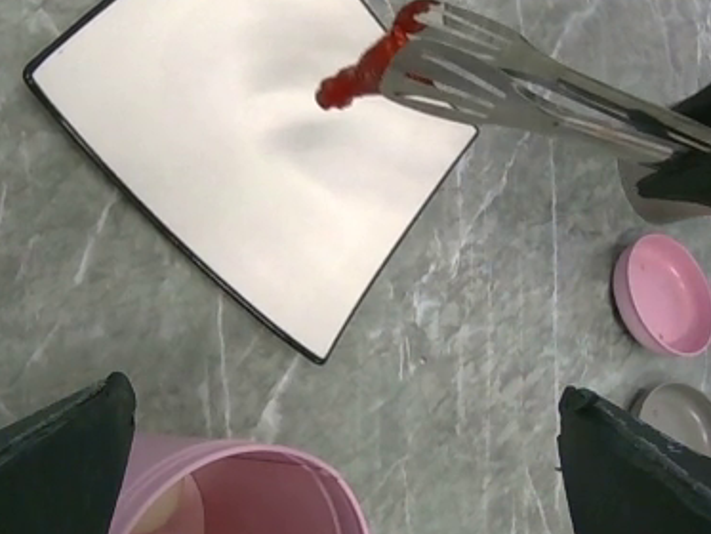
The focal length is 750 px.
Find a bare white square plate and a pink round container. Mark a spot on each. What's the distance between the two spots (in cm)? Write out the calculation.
Bare white square plate: at (182, 82), depth ≈ 40.7 cm
Pink round container: at (662, 288), depth ≈ 68.0 cm
Gap in the image plane ≈ 38.3 cm
Depth gap = 68.0 - 40.7 = 27.3 cm
Total distance = √(gap in the image plane² + depth gap²) = √(38.3² + 27.3²) = 47.0 cm
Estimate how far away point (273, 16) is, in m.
0.45
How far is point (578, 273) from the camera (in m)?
0.62
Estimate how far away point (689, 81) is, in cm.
76.5
